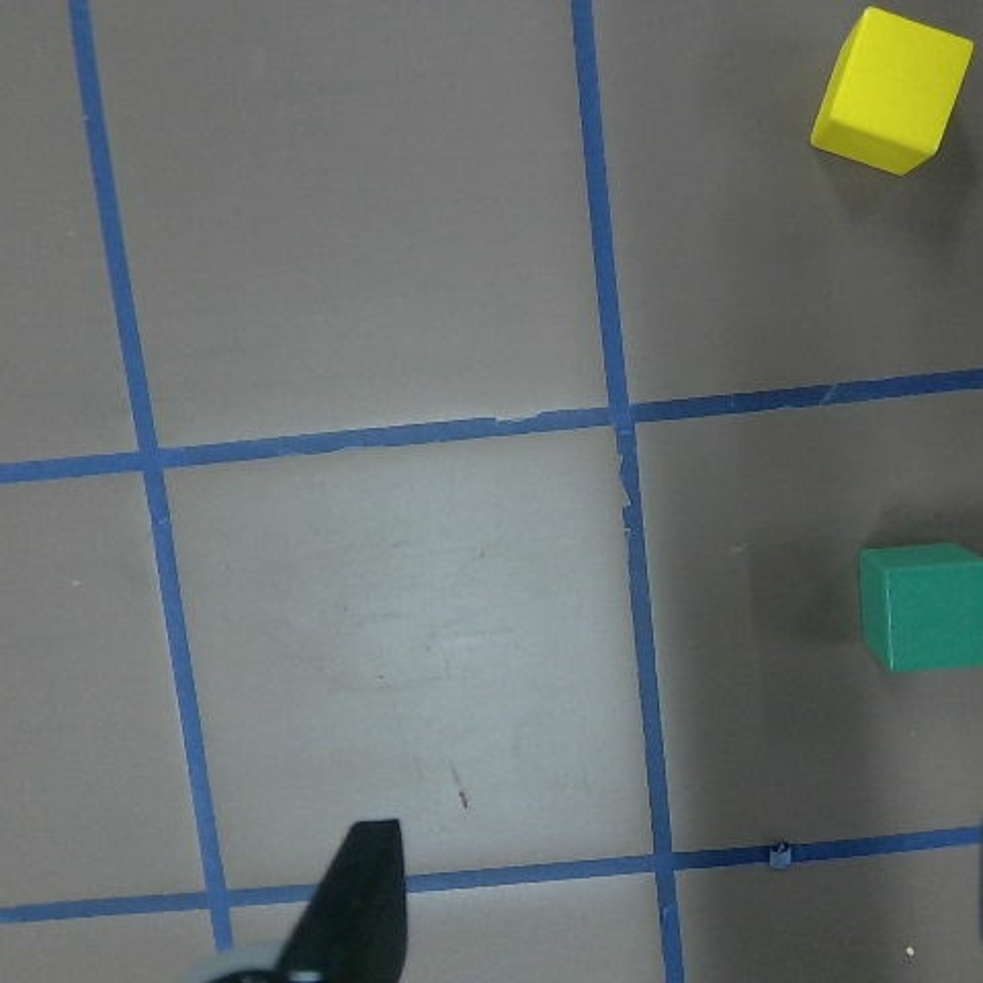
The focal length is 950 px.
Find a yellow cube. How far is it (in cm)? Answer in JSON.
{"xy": [889, 91], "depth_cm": 40.5}
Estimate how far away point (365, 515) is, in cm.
48.1
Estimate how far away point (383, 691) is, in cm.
49.3
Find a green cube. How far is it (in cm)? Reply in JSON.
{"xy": [928, 607], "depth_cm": 43.3}
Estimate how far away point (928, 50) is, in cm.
40.3
